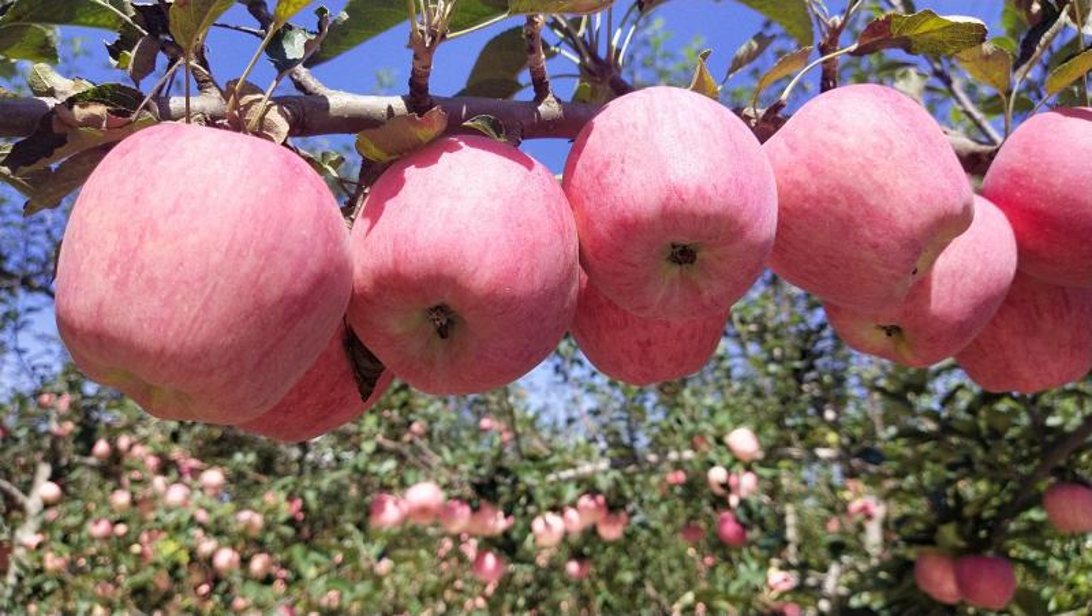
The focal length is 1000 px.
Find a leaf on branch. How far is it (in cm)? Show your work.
Position in the image: (922, 34)
Endpoints: (857, 40), (986, 32)
Size in the image = √((986 - 857)² + (40 - 32)²) = 129 px
Real size ≈ 5.1 cm
Distance = focal length · real size / size in the image = 1000 · 5.1 / 129 = 39.5 cm
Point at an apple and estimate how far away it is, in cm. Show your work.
Position in the image: (201, 273)
Endpoints: (135, 399), (269, 142)
Size in the image = √((269 - 135)² + (399 - 142)²) = 290 px
Real size ≈ 8.3 cm
Distance = focal length · real size / size in the image = 1000 · 8.3 / 290 = 28.6 cm
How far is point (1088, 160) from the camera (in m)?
0.404
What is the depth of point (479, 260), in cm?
30.9
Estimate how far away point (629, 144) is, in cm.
33.9
